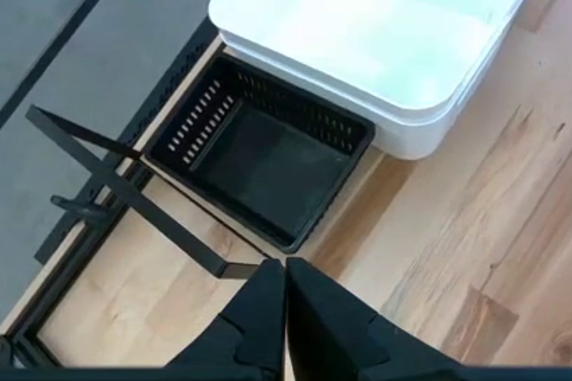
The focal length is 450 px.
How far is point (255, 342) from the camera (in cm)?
6.5
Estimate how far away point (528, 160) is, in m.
0.39
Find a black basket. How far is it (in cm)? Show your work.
Location: (260, 146)
Opposite edges: (218, 206), (297, 88)
Apparent size = √((297 - 218)² + (206 - 88)²) = 142 px
True size ≈ 13.5 cm
Depth = focal length · true size / apparent size = 450 · 13.5 / 142 = 42.8 cm
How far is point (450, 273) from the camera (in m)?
0.38
